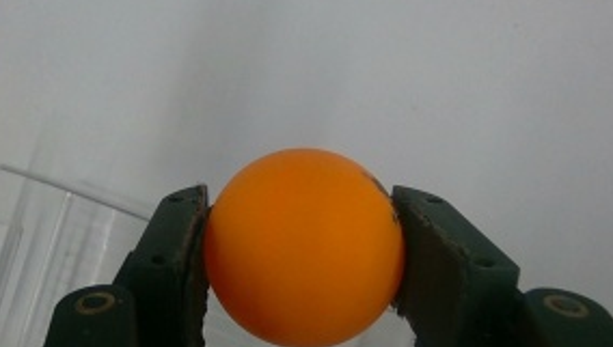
The orange ball at <303, 248> sits 7.6 cm from the camera.
The point at <575, 201> sits 27.7 cm from the camera.
The point at <318, 132> sits 30.3 cm from the camera.
The point at <432, 113> sits 29.4 cm from the camera.
The point at <568, 72> sits 28.5 cm from the camera.
The point at <85, 162> sits 32.8 cm from the camera.
The point at <428, 63> lies at roughly 29.7 cm from the camera.
From the viewpoint of this photo, the point at <314, 283> is 7.5 cm away.
